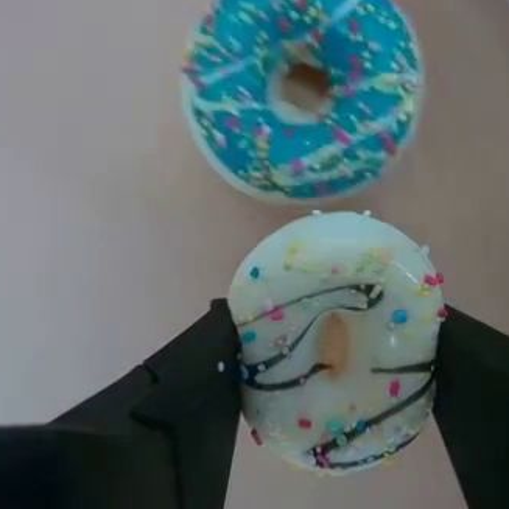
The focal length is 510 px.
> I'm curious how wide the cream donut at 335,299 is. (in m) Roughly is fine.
The cream donut at 335,299: about 0.04 m.
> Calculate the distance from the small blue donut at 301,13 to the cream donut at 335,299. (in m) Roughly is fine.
It's about 0.05 m.
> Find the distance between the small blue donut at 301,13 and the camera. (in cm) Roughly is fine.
It's 10 cm away.
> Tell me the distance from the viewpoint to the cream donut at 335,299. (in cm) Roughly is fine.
Its depth is about 9 cm.
